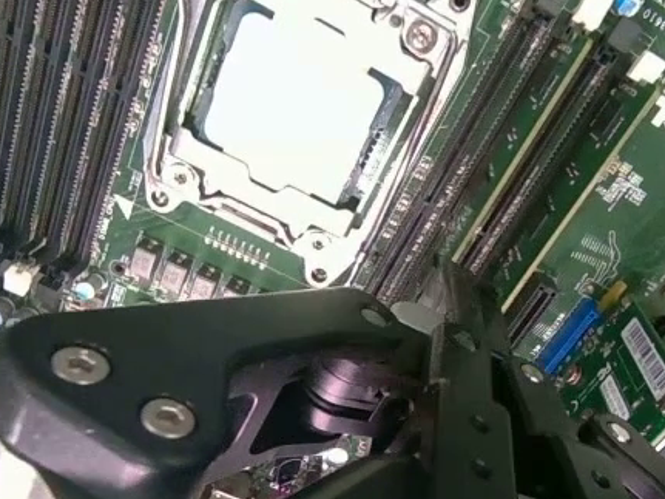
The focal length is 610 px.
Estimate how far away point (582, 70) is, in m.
0.169
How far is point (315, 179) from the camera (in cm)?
18.5
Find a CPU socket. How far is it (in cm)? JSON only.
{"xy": [309, 96], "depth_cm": 17.2}
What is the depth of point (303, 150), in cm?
18.0
